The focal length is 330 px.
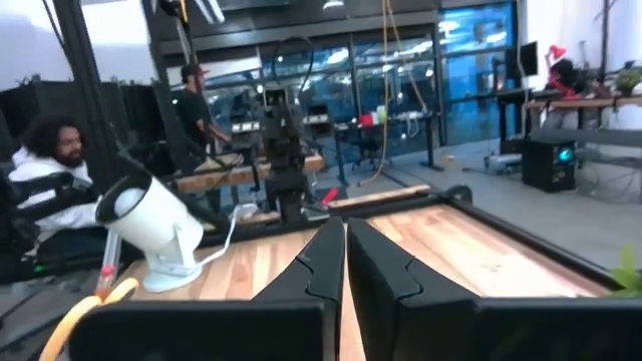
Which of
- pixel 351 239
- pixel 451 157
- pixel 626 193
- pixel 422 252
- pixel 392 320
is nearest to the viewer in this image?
pixel 392 320

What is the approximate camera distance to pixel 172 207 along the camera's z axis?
55.1 cm

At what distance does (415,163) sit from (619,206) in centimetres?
258.6

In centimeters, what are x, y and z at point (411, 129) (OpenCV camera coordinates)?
(134.0, -70.2, 471.6)

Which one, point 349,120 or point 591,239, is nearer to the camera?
point 591,239

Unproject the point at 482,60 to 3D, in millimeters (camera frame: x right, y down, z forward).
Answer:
(2321, -1675, 4621)

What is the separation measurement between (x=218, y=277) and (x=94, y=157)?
14.09 inches

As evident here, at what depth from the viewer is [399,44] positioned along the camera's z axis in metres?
4.682

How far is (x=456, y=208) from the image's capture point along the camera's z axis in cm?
73.7

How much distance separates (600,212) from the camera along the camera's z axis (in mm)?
2513

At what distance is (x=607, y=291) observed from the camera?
1.296 feet

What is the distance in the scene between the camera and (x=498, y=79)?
14.501 feet

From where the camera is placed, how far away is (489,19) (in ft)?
14.777

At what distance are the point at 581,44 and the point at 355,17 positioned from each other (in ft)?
9.064

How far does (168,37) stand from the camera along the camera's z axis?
4.461m

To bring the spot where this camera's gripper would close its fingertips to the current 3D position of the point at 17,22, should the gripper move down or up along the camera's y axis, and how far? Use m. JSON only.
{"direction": "up", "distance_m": 1.146}

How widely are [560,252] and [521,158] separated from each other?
3801mm

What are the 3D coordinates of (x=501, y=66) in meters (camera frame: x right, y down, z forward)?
(2.546, -1.562, 4.535)

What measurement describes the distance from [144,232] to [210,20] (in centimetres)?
447.0

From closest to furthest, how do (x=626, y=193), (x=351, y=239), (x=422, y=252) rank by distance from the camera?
(x=351, y=239)
(x=422, y=252)
(x=626, y=193)

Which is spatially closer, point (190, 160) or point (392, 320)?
point (392, 320)

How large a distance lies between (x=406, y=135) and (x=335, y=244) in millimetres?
4933

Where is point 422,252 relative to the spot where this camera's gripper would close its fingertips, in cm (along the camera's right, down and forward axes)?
(16.8, 10.8, 45.3)

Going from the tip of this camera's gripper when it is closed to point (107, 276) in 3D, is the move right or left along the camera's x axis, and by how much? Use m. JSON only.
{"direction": "left", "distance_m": 0.189}

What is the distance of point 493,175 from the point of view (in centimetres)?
389.8

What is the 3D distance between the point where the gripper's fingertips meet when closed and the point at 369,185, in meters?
4.193
